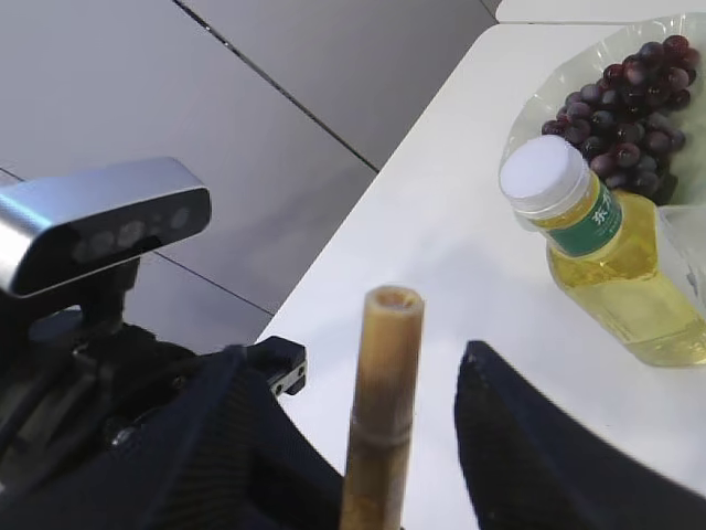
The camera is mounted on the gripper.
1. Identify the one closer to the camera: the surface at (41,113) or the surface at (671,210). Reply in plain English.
Between the surface at (41,113) and the surface at (671,210), the lens is nearest to the surface at (671,210).
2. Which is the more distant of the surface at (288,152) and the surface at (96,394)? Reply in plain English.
Ranking the surface at (288,152) and the surface at (96,394) by depth, the farther comes out as the surface at (288,152).
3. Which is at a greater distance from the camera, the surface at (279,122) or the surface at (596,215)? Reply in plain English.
For the surface at (279,122) versus the surface at (596,215), the deeper object is the surface at (279,122).
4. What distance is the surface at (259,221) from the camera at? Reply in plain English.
In this image, the depth of the surface at (259,221) is roughly 116.6 centimetres.
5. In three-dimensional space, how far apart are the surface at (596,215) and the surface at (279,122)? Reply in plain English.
In the real scene, the surface at (596,215) and the surface at (279,122) are separated by 88.6 centimetres, point to point.
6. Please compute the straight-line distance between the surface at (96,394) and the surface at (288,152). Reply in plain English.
The surface at (96,394) and the surface at (288,152) sit about 97.5 centimetres from each other.
